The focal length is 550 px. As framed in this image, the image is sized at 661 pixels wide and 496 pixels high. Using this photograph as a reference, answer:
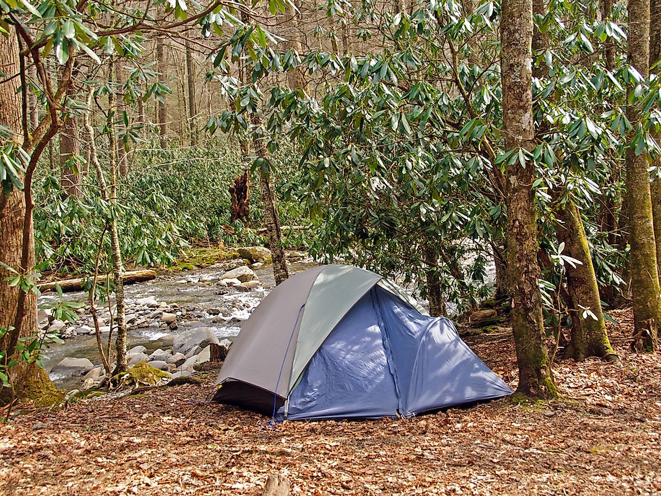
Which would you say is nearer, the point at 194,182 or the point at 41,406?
the point at 41,406

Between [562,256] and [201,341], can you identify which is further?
[201,341]

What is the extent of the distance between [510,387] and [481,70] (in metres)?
3.51

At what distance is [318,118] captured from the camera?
6.11 metres

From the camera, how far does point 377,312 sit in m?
5.66

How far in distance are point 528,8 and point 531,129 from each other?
992 millimetres

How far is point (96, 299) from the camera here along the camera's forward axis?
1355cm

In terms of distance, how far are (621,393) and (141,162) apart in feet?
50.3

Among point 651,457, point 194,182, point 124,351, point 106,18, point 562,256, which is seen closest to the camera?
point 651,457

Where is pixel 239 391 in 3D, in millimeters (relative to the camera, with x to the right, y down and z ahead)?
(-924, 1458, 5619)

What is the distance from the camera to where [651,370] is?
525 centimetres

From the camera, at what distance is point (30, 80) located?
14.8 feet

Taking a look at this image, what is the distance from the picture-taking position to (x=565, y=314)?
5.91m

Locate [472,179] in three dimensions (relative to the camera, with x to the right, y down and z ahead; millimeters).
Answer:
(1617, -779, 6263)

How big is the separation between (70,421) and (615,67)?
23.9 ft

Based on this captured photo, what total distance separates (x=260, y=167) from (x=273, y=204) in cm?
207

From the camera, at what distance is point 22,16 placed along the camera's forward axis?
4.33 metres

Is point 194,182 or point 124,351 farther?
point 194,182

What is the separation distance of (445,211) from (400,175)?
720mm

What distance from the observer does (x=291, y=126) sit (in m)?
6.44

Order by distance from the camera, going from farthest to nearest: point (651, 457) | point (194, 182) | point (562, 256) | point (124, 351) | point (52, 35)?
point (194, 182) → point (124, 351) → point (562, 256) → point (651, 457) → point (52, 35)

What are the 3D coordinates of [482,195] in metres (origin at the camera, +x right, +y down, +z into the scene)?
(1.72, -0.59, 6.21)

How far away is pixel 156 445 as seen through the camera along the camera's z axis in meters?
4.22
